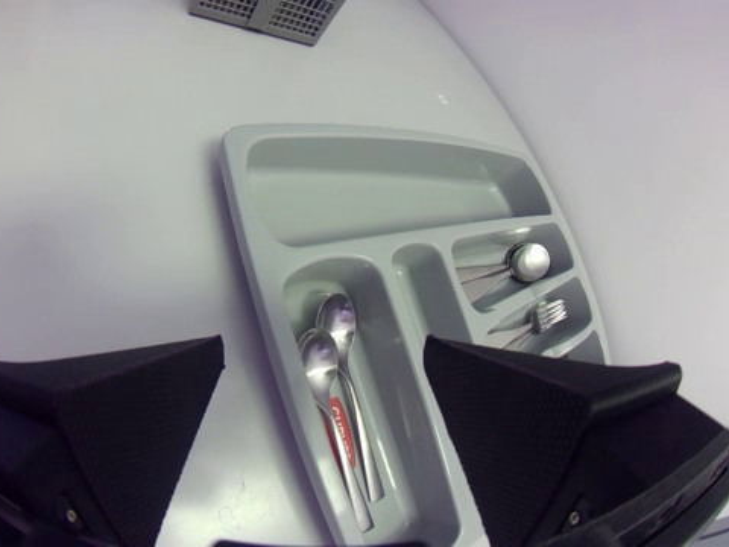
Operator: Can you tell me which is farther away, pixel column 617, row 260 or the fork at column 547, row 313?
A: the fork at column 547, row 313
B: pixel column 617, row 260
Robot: B
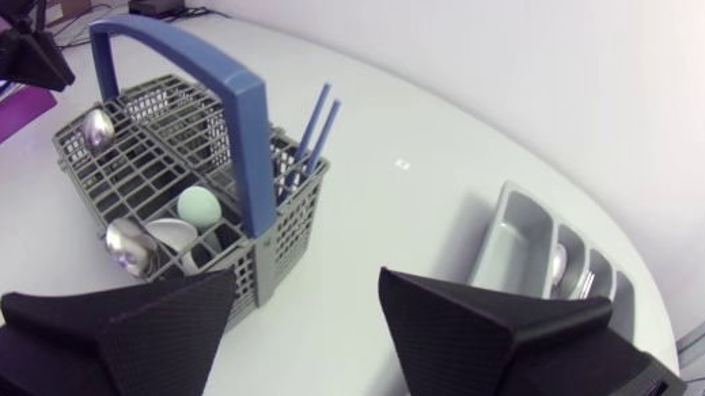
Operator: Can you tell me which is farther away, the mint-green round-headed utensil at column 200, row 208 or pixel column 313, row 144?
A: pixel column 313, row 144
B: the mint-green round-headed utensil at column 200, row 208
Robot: A
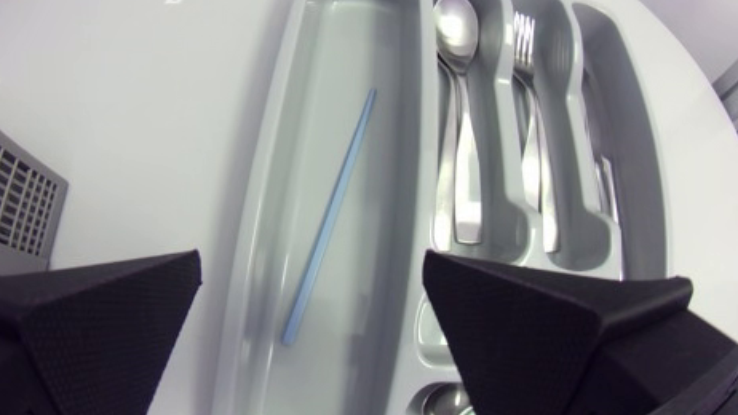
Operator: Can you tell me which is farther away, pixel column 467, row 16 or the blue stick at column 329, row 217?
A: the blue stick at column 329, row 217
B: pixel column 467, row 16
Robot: B
